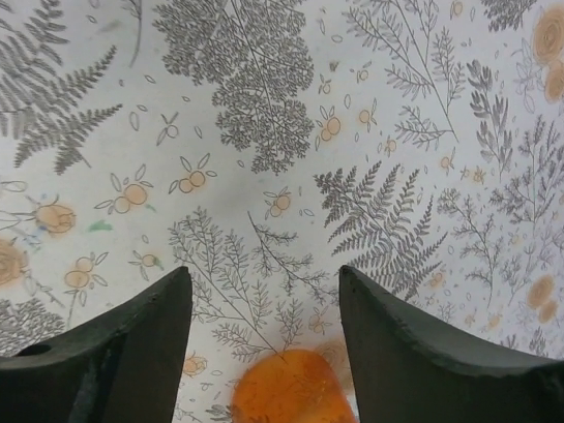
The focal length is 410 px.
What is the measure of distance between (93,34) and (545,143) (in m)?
0.367

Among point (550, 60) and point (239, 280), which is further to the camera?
point (550, 60)

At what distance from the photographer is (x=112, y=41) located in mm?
201

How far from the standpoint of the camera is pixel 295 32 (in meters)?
0.239

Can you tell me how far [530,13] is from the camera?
0.309m

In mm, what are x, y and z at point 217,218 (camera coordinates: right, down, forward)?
(-41, 5, 256)

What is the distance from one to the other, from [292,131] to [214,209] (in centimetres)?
6.9

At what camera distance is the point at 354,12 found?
25.0cm

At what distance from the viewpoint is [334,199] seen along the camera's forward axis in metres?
0.289

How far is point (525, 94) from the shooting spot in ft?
1.096

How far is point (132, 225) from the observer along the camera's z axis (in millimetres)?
235

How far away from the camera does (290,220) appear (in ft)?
0.916

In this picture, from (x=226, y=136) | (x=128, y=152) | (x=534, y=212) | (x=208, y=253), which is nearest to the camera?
(x=128, y=152)

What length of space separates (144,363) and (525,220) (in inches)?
15.64

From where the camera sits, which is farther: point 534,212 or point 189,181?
point 534,212

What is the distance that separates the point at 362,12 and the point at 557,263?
1.160 ft

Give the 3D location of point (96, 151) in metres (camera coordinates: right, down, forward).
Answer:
(-0.099, -0.032, 0.214)

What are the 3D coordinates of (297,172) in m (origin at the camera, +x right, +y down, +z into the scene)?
(0.010, -0.026, 0.269)

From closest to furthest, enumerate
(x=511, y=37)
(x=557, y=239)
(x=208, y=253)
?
(x=208, y=253) → (x=511, y=37) → (x=557, y=239)

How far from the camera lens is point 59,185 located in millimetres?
211

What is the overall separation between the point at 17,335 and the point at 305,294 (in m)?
0.190

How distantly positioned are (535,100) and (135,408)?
0.376 metres

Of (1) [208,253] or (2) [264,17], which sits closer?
(2) [264,17]
